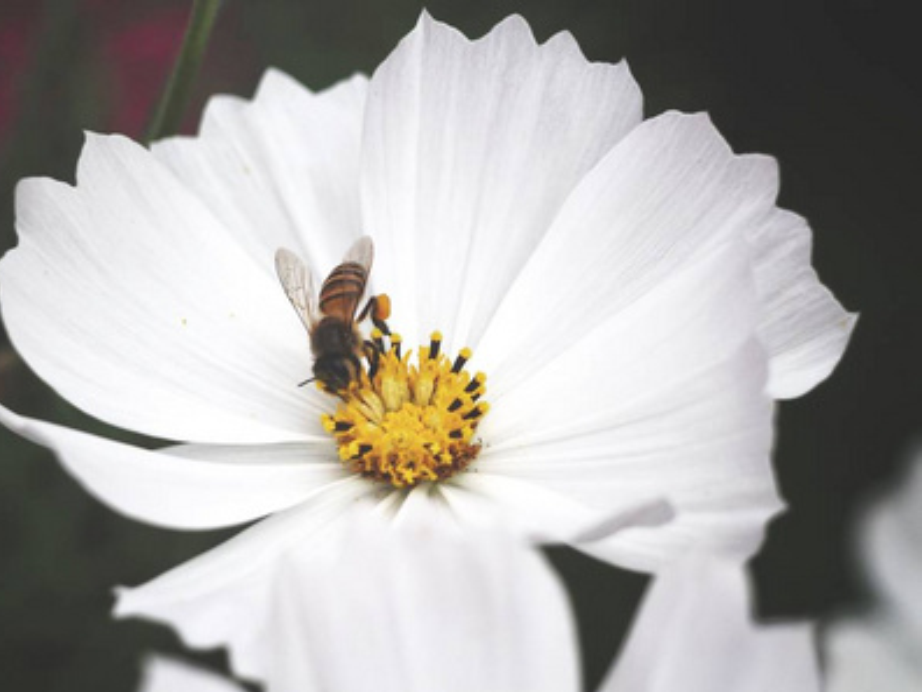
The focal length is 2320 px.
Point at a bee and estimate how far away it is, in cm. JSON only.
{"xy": [336, 313], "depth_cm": 20.2}
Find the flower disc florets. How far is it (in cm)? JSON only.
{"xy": [410, 415], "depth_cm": 20.6}
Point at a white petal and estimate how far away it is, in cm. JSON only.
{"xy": [175, 474], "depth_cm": 18.5}
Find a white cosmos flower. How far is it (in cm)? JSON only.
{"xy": [469, 252], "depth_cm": 20.9}
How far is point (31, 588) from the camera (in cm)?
24.0
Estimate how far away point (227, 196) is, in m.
0.21
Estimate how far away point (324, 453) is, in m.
0.20
